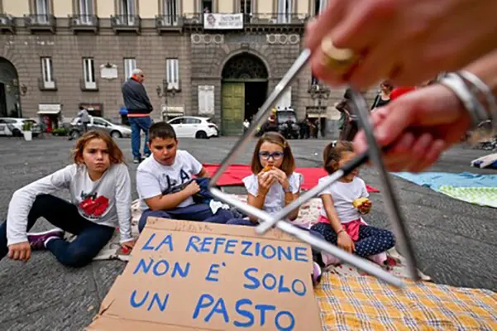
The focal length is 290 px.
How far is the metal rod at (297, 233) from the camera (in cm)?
33.8
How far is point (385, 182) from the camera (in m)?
0.30
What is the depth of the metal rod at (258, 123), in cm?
41.0
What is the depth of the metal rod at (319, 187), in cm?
36.8
